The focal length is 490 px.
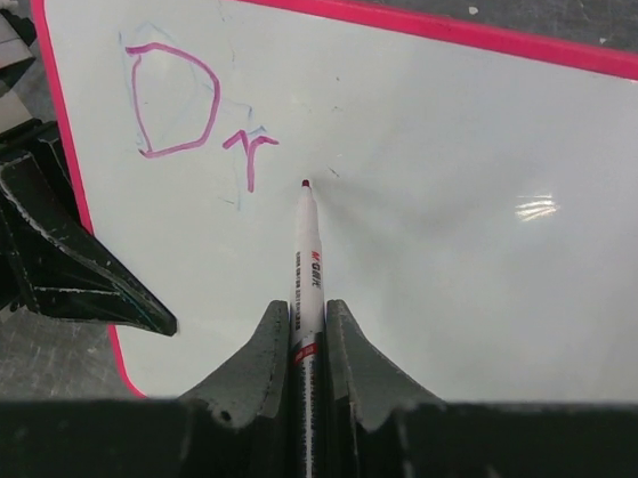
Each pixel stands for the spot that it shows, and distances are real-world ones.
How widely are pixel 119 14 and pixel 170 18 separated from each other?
0.023m

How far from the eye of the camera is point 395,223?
0.192 m

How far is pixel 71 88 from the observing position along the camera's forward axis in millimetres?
215

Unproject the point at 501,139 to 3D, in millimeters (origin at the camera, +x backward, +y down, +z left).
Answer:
(-161, -32, -59)

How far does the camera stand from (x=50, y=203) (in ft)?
0.816

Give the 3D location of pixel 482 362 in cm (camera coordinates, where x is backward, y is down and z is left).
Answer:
(-21.2, 5.4, -7.1)

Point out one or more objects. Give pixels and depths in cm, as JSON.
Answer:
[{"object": "white marker", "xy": [305, 252], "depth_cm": 14.9}]

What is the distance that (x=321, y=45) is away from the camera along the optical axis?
0.546 ft

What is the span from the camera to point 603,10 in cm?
37.6

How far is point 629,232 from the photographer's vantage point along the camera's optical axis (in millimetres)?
162

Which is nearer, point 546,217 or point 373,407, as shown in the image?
point 373,407

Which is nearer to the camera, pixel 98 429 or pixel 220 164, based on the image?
pixel 98 429

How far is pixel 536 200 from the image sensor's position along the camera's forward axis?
167 millimetres

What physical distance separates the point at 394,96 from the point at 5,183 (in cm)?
18.5

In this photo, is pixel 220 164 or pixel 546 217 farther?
pixel 220 164

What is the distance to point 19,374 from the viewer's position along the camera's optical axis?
15.12 inches

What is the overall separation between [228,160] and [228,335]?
0.351ft

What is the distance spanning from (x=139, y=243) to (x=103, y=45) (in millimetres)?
97
